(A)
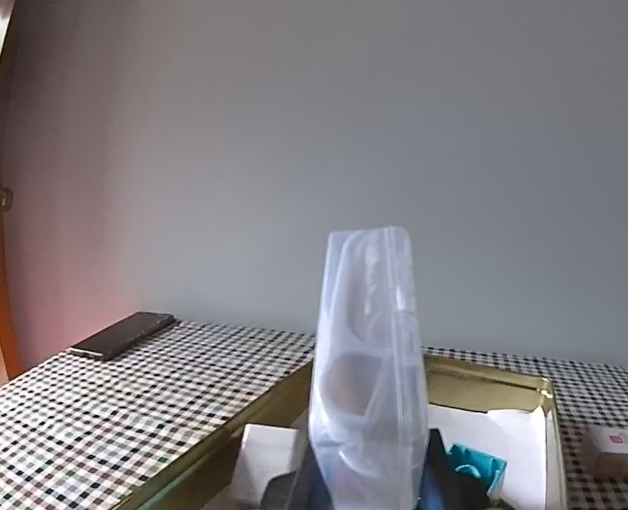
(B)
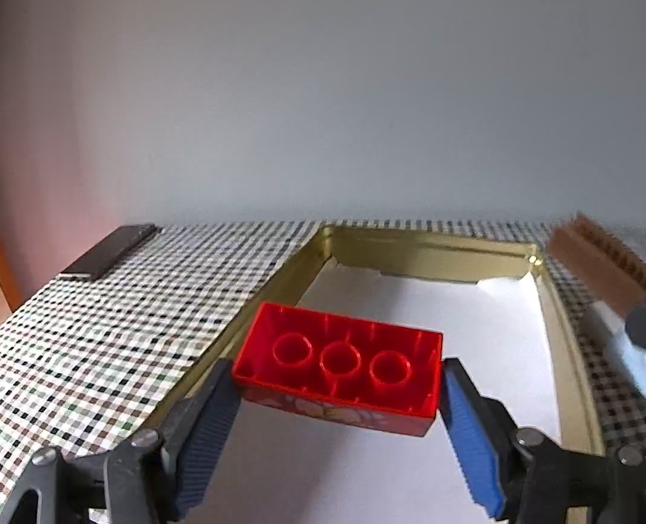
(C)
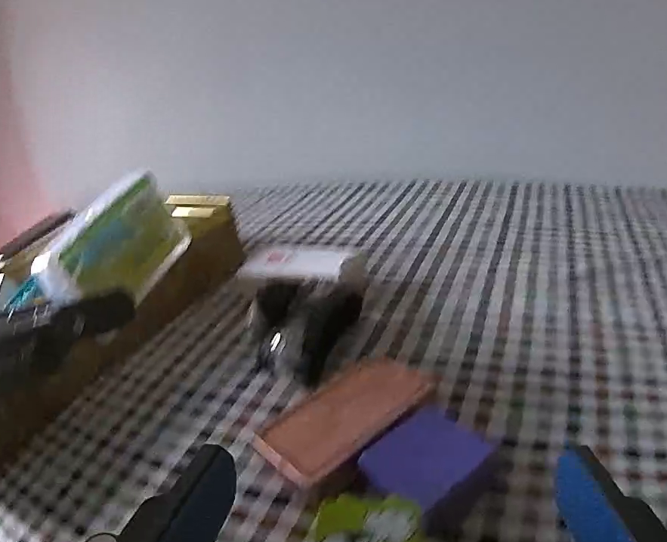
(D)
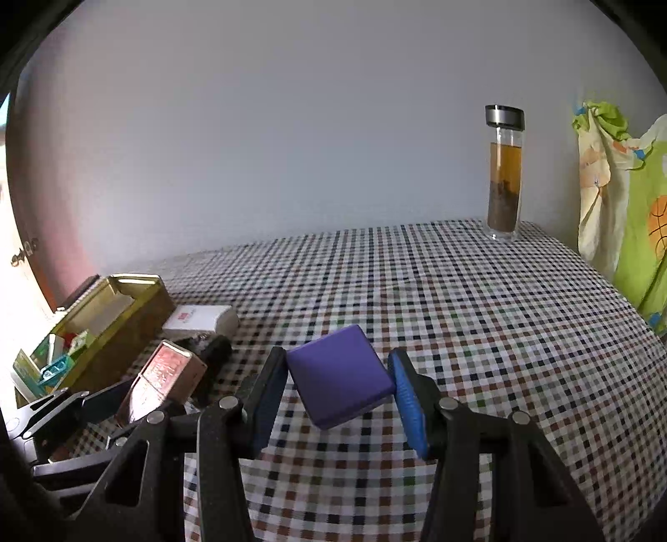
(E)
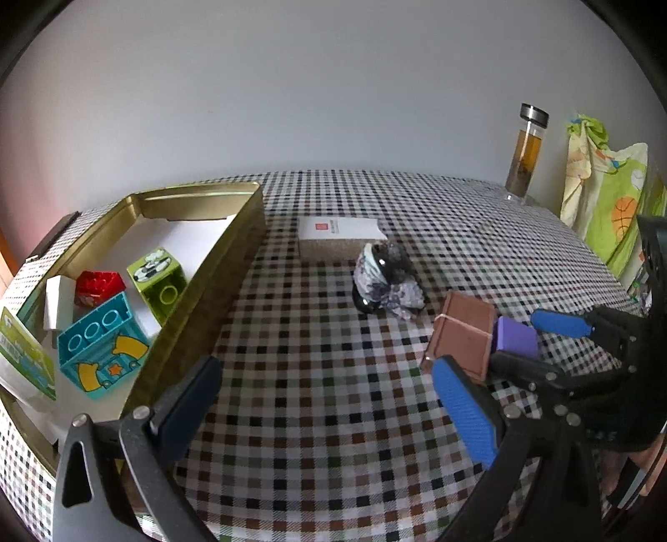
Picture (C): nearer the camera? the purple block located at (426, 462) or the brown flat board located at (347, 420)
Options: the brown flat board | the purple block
the purple block

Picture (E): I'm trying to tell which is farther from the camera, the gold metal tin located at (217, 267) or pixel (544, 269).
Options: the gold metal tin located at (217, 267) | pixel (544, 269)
pixel (544, 269)

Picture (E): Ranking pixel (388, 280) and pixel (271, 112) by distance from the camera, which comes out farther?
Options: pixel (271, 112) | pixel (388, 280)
pixel (271, 112)

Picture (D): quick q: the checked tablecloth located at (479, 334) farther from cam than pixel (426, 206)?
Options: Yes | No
No

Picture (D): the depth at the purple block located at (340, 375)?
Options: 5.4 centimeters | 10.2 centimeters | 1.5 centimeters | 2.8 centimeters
10.2 centimeters

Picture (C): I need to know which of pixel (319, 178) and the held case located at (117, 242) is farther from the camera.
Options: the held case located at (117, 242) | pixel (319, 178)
pixel (319, 178)

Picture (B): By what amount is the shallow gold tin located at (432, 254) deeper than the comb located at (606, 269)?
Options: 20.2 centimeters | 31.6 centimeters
20.2 centimeters

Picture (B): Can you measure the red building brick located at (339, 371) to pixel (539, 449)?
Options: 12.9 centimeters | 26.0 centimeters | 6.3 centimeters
6.3 centimeters

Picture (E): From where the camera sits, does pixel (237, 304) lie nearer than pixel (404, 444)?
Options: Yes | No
No

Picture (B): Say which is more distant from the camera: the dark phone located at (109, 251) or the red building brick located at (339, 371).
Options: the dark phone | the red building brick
the dark phone

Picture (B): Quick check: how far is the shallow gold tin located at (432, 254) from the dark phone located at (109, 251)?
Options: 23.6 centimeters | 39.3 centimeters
39.3 centimeters

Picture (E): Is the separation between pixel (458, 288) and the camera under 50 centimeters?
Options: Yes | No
Yes

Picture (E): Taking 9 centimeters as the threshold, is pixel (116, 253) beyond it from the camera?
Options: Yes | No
Yes

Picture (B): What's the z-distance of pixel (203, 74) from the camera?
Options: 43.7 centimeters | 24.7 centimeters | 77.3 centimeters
43.7 centimeters

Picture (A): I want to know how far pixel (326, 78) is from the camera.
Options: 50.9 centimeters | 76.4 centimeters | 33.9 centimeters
50.9 centimeters

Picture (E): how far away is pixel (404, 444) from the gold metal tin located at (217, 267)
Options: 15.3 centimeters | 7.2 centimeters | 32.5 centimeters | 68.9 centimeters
15.3 centimeters

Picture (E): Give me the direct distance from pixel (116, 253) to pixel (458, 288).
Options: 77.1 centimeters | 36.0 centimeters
36.0 centimeters

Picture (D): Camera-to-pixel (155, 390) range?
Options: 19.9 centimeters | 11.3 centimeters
11.3 centimeters

